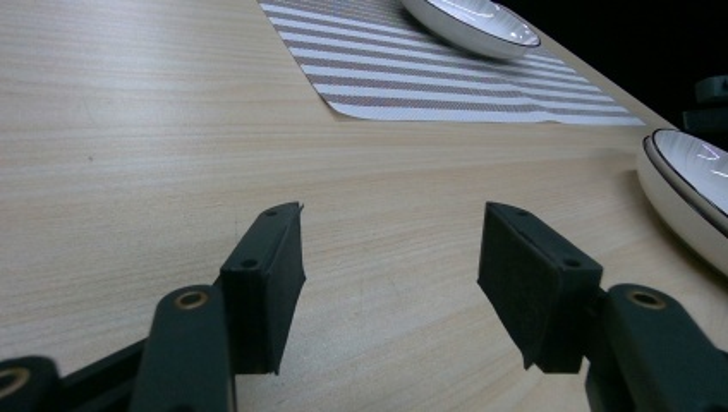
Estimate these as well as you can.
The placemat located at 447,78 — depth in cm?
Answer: 32.0
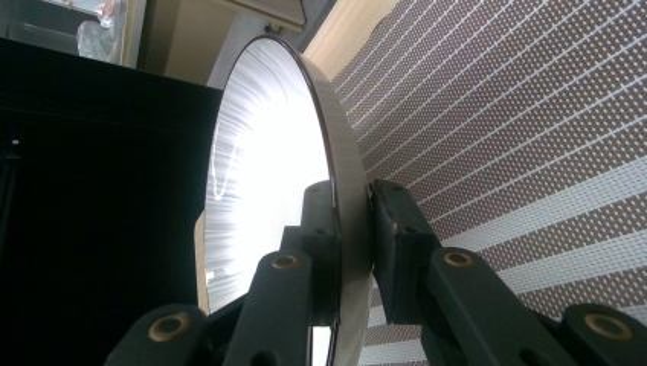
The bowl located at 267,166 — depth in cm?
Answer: 21.1
